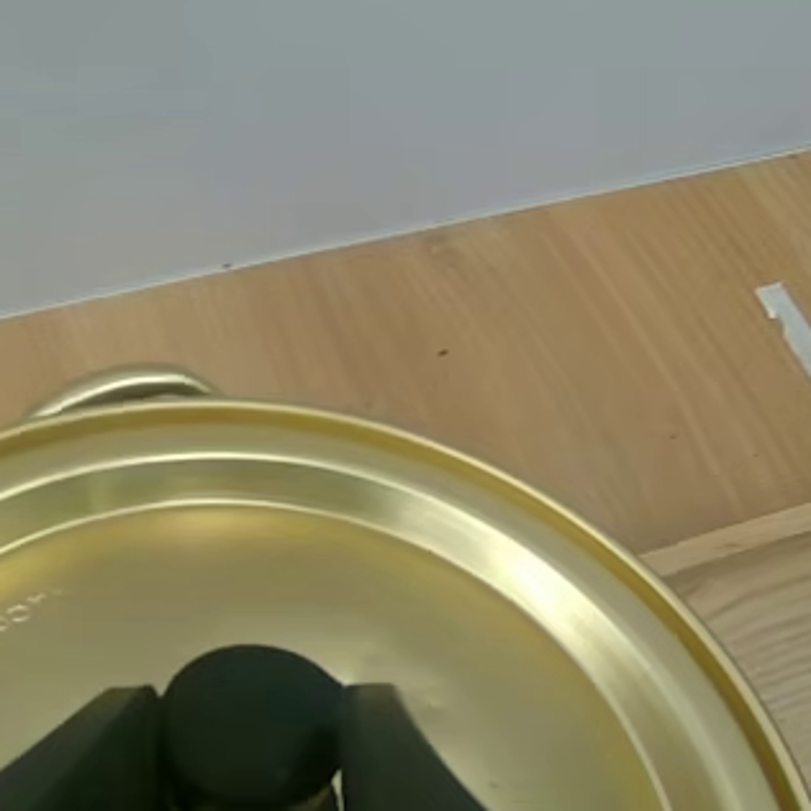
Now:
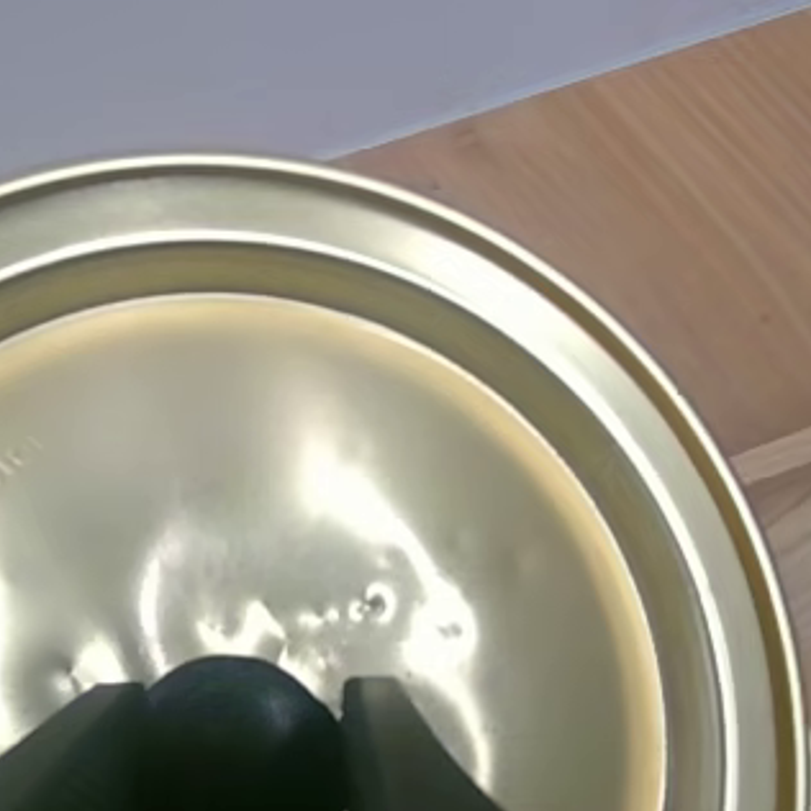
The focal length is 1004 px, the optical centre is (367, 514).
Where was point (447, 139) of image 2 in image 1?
[423, 246]
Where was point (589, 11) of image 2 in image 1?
[553, 153]
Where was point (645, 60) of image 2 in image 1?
[597, 194]
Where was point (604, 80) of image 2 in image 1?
[561, 209]
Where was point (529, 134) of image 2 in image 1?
[493, 249]
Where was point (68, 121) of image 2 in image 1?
[100, 204]
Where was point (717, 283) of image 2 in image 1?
[638, 399]
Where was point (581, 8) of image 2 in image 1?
[547, 151]
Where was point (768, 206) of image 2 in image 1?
[687, 337]
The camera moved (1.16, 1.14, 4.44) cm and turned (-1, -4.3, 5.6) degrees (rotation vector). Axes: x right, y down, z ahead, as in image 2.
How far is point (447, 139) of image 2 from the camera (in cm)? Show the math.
Same point in image 1: (423, 246)
Lens distortion: small
Corrected for the turn = (423, 246) rotated by (1, 4.3, -5.6) degrees = (472, 218)
Parallax in y = 218 − 139 = 79 px
Pixels from centre = 218 − 514 = -296 px
Depth = (focal length × move down − pixels from centre × move ahead) ÷ parallax = (1004 × 1.14 − (-296) × 4.44) ÷ 79 = (1144.56 − (-1314.24)) ÷ 79 = 2458.8 ÷ 79 = 31.1 cm
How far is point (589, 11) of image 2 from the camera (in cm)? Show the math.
Same point in image 1: (553, 153)
Lens distortion: small
Corrected for the turn = (553, 153) rotated by (1, 4.3, -5.6) degrees = (595, 107)
Parallax in y = 107 − 11 = 96 px
Pixels from centre = 107 − 514 = -407 px
Depth = (focal length × move down − pixels from centre × move ahead) ÷ parallax = (1004 × 1.14 − (-407) × 4.44) ÷ 96 = (1144.56 − (-1807.08)) ÷ 96 = 2951.64 ÷ 96 = 30.7 cm
